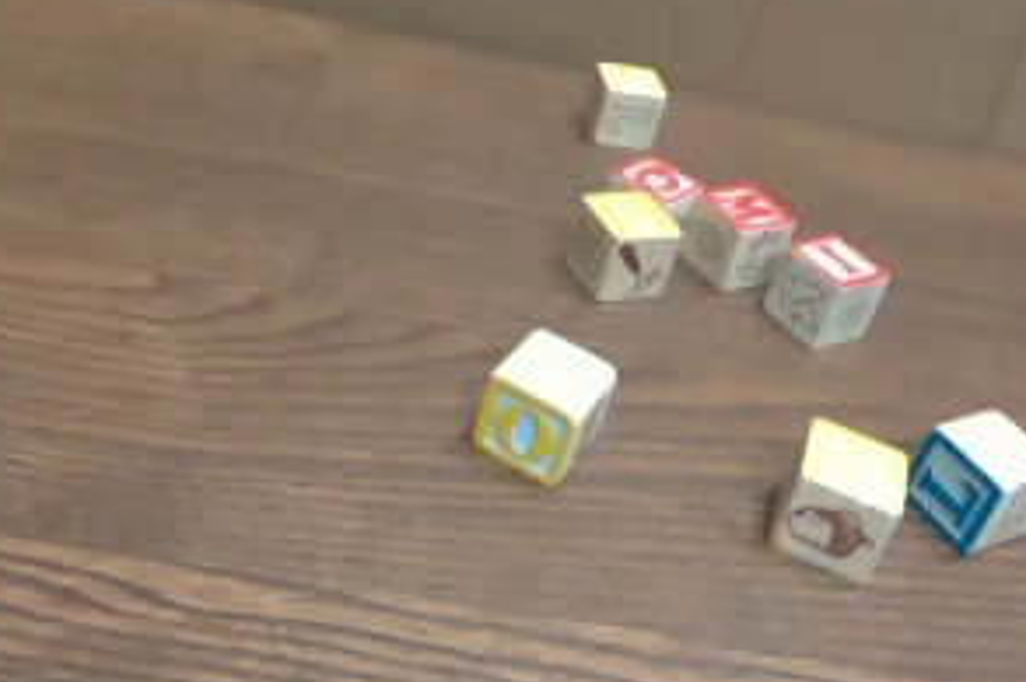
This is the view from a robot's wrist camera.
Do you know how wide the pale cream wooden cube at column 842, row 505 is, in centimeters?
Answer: ~3.0 centimeters
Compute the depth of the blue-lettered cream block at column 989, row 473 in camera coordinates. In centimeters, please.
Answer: ~34.1 centimeters
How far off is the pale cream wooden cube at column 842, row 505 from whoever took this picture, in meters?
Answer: ~0.324 meters
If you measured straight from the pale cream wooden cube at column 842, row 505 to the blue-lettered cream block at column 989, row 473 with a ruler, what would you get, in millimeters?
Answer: ~54 millimeters
